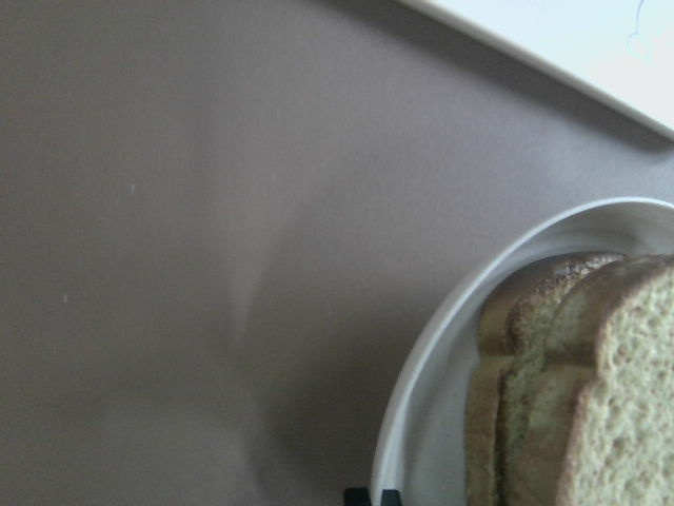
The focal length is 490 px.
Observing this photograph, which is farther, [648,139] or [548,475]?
[648,139]

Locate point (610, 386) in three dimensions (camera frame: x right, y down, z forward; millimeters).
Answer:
(74, 35, 133)

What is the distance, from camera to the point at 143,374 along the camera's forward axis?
0.169 meters

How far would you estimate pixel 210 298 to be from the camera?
17.7cm

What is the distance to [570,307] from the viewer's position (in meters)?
0.147

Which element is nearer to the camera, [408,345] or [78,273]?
[78,273]

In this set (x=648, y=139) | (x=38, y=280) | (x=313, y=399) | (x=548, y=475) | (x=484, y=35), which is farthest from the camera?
(x=648, y=139)

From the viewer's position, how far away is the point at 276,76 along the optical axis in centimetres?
18.3

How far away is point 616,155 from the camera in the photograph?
259 millimetres

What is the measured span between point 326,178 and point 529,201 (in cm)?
10.5

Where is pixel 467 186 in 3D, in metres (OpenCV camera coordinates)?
(0.058, -0.031, 0.220)

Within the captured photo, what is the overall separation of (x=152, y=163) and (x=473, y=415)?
0.444ft

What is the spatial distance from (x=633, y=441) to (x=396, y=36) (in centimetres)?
16.8

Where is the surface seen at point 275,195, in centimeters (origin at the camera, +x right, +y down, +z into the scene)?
(-2.3, -2.3, 18.5)

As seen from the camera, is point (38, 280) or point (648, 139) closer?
point (38, 280)

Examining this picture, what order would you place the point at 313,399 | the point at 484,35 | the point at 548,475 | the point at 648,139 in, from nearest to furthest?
the point at 548,475
the point at 313,399
the point at 484,35
the point at 648,139

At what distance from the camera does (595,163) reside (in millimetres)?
253

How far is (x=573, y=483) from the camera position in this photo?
0.126 meters

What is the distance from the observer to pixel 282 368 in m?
0.189

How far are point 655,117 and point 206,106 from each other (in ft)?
0.787

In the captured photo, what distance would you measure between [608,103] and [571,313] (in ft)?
0.532

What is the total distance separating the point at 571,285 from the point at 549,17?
0.477 ft

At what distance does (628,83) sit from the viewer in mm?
255
